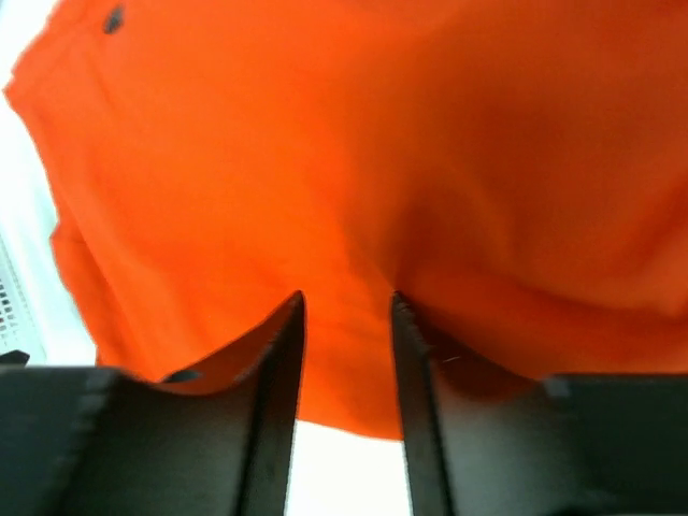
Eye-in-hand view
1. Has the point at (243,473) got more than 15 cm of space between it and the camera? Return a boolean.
False
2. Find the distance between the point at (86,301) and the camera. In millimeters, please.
About 372 mm.
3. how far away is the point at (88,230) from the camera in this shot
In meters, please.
About 0.333 m.
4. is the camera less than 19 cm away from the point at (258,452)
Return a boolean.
True
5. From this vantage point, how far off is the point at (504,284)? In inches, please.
About 5.9 in.
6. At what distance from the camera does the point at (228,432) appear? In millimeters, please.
About 69 mm.
